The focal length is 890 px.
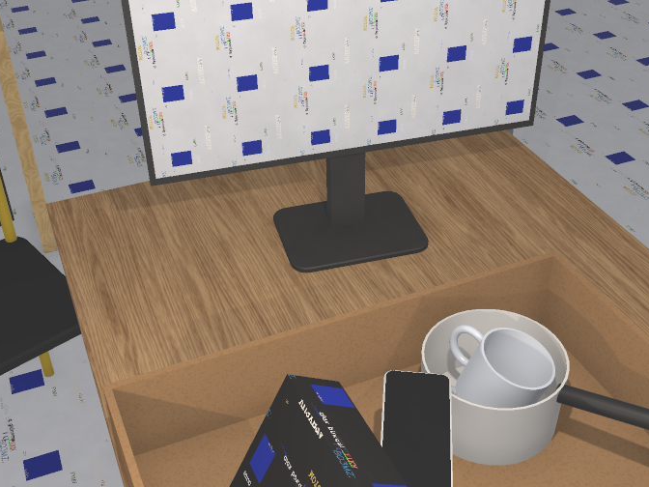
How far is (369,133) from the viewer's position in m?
1.313

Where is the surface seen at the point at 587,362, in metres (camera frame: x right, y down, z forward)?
(0.339, 0.154, 1.148)

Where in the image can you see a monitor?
(327, 98)

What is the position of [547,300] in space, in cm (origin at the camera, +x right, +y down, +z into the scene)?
(30.0, 7.8, 120.2)

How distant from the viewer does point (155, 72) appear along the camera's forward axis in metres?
1.168

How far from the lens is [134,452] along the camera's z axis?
1047 millimetres

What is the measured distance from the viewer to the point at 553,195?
58.59 inches

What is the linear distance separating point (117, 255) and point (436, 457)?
66.3 centimetres

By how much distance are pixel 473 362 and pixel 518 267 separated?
172 mm

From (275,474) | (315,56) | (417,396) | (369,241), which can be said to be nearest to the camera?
(275,474)

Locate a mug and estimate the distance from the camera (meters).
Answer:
(509, 361), 1.088 meters

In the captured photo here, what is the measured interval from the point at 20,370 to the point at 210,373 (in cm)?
159.6

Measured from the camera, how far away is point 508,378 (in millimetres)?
1101

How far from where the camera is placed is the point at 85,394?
2363 mm

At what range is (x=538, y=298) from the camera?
119.4 cm

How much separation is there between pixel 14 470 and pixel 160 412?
4.331ft

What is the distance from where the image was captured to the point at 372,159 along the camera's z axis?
1592 mm

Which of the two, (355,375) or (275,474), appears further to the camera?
(355,375)

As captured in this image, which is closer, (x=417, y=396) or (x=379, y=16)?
(x=417, y=396)
